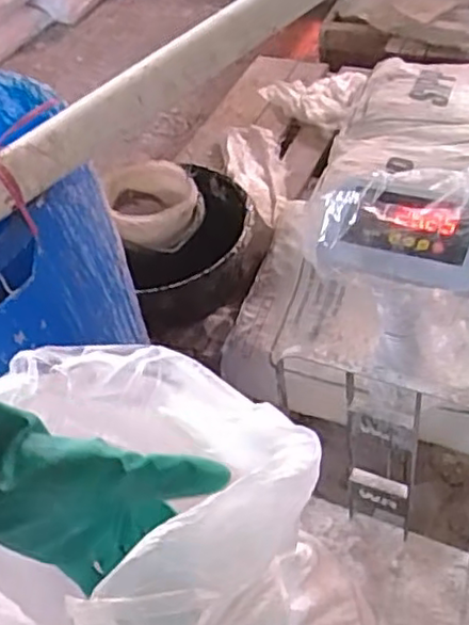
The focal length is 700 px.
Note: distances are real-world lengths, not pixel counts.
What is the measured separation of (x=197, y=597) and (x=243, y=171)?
1.447m

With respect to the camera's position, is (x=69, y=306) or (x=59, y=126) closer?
(x=59, y=126)

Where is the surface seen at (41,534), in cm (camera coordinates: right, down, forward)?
(-12.8, 14.7, 45.8)

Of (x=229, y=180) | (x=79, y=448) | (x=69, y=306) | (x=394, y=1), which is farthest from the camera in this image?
(x=394, y=1)

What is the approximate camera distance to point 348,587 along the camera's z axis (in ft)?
2.660

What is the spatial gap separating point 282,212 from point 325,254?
2.745 feet

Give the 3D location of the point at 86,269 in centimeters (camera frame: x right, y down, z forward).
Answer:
(-19.3, -5.6, 92.5)

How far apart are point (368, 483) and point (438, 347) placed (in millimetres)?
300

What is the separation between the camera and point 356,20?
97.81 inches

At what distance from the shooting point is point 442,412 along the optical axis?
123.7 cm

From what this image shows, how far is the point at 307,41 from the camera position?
2.741 meters

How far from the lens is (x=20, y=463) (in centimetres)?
43.1

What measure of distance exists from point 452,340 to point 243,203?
2.452ft

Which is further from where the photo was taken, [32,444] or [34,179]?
[34,179]

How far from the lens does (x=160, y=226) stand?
151.5 cm

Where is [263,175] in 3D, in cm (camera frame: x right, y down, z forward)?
(7.4, -34.3, 178.0)

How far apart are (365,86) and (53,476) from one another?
6.187ft

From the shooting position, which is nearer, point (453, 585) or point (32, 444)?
point (32, 444)

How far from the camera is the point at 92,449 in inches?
17.33

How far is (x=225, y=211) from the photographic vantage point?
1.633 metres

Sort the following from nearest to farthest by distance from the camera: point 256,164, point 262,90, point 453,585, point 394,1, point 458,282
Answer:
point 458,282, point 453,585, point 256,164, point 262,90, point 394,1

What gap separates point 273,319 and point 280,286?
83mm

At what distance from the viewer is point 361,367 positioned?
95.7 cm
